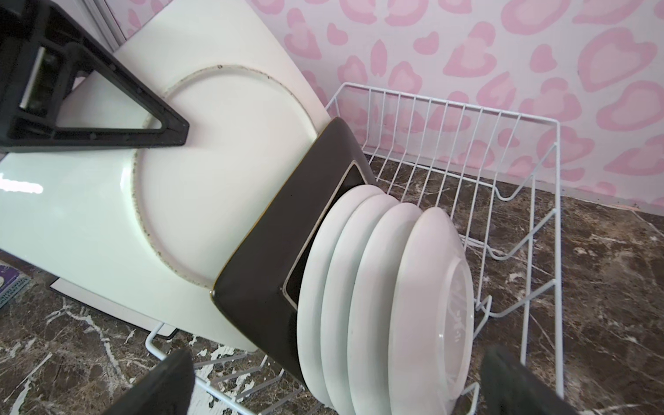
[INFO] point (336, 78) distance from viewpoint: 21 inches
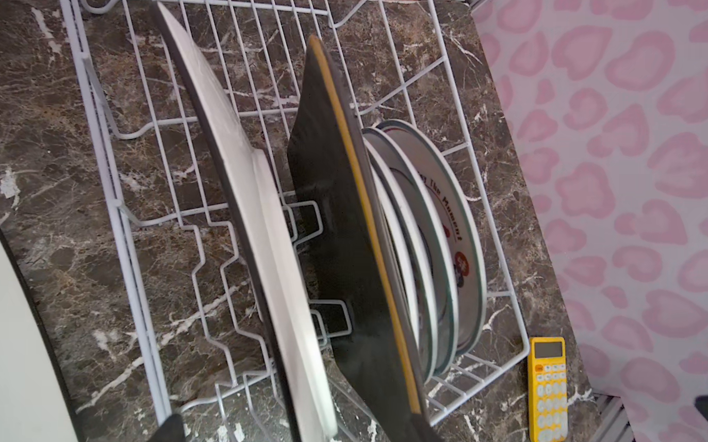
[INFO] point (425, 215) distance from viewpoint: 9 inches
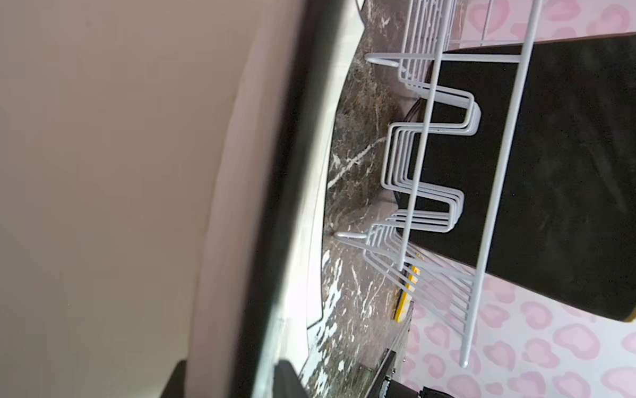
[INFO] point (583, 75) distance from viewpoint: 14 inches
